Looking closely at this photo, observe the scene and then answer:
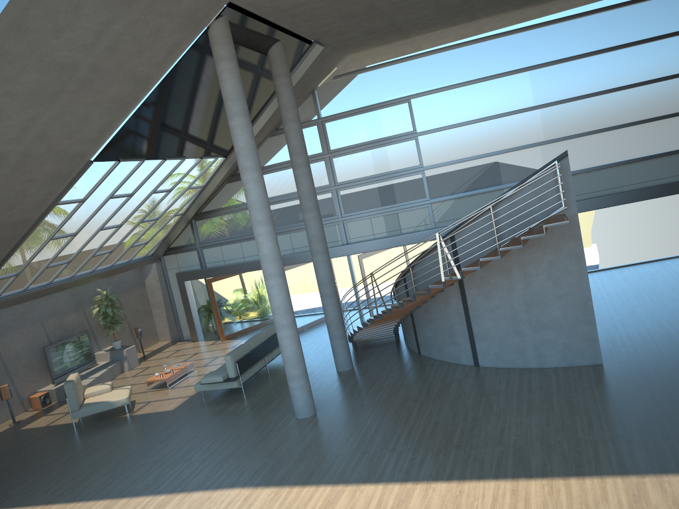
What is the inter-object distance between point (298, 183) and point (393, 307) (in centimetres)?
335

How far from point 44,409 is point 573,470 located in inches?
502

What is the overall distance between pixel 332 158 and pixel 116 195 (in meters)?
5.79

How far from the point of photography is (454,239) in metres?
10.8

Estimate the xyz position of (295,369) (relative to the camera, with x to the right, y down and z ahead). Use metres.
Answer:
(-0.77, 2.00, 10.25)

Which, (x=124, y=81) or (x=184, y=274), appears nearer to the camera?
(x=124, y=81)

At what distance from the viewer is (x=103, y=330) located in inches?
668

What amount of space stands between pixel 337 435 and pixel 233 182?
32.3ft

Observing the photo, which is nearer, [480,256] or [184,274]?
[480,256]

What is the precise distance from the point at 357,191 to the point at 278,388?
604 centimetres

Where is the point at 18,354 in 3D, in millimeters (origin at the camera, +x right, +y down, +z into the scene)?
(-8077, 2531, 14814)

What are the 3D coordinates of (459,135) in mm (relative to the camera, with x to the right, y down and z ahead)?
(3079, -3045, 15045)

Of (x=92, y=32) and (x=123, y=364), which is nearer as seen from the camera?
(x=92, y=32)

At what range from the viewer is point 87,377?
15.4m

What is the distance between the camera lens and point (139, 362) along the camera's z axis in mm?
17579

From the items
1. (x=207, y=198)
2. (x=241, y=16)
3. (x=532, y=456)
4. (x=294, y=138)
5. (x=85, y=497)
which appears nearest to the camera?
(x=532, y=456)

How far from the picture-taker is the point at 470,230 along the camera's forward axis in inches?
414

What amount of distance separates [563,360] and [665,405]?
7.21 ft

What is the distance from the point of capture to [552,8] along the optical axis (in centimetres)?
1492

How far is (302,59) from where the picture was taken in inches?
524

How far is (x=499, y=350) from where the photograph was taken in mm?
10678

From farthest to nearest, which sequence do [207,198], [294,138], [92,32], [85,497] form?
[207,198], [294,138], [85,497], [92,32]

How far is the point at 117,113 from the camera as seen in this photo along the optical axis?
1007cm
